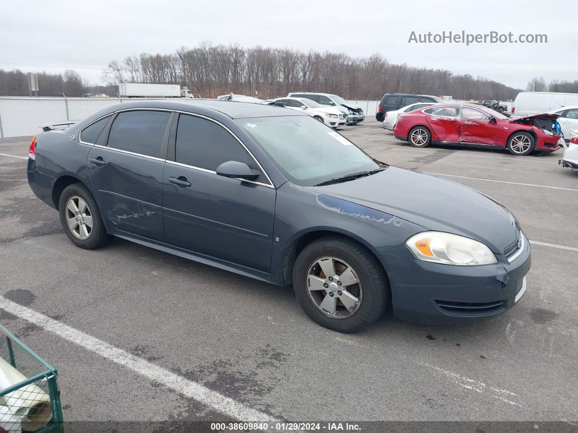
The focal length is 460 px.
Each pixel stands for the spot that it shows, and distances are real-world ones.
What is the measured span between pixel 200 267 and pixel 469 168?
8.82 m

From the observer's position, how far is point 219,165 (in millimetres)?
3600

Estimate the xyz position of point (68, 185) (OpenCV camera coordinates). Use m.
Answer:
(-2.34, -0.33, 4.87)

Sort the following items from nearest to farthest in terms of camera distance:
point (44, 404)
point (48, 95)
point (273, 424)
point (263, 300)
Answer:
point (44, 404) → point (273, 424) → point (263, 300) → point (48, 95)

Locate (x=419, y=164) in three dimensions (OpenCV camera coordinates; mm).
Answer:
(3334, -1317, 11680)

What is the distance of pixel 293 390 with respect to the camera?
2705 mm

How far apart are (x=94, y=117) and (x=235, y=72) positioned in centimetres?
7848

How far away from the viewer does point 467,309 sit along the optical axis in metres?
3.03

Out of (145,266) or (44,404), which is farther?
(145,266)

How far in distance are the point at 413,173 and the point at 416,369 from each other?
203 cm

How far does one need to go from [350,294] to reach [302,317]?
538 mm

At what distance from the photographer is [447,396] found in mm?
2688

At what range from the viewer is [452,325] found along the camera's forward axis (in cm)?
350

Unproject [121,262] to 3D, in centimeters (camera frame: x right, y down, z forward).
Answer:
(-166, 46, 454)

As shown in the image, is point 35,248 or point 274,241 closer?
point 274,241

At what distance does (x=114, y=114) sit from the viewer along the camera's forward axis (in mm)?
4570

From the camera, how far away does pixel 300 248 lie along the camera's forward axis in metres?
3.50

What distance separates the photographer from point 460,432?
2.39 m

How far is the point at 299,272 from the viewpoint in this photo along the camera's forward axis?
11.2 ft

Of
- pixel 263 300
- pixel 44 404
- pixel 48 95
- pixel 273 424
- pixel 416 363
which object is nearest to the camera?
pixel 44 404

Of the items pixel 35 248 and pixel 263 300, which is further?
pixel 35 248

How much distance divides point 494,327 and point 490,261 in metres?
0.73

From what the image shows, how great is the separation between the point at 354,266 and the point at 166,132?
2.14 meters
